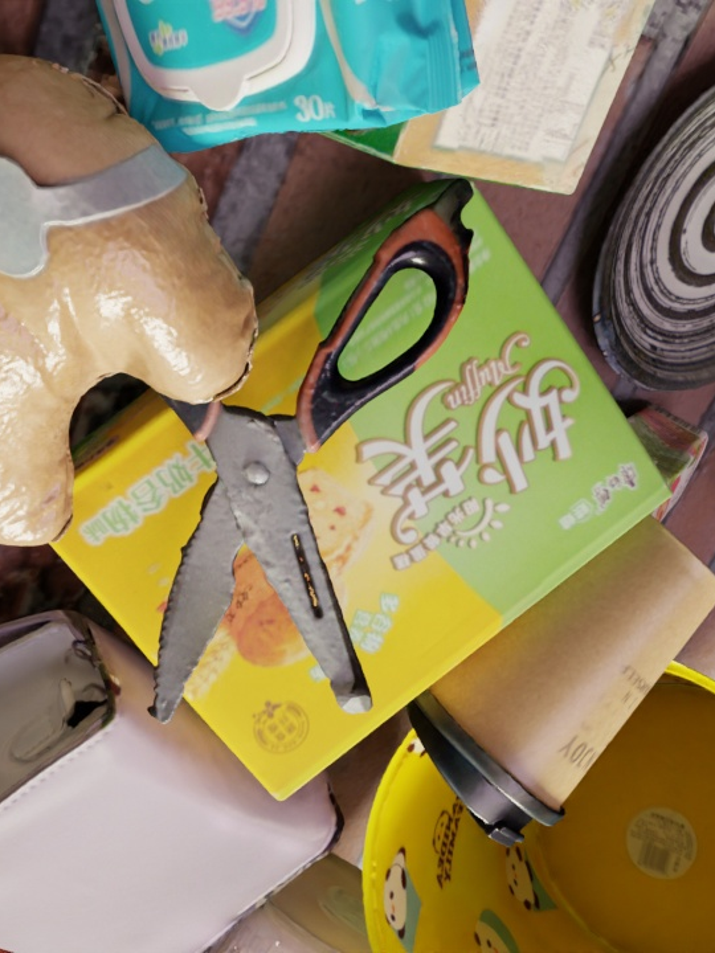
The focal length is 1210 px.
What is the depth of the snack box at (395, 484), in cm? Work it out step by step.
Endpoints: (136, 645), (561, 316)
Actual size ≈ 21.8 cm
Apparent size = √((561 − 136)² + (645 − 316)²) = 537 px
Distance from the camera = focal length × actual size / apparent size = 1210 × 21.8 / 537 = 49.1 cm
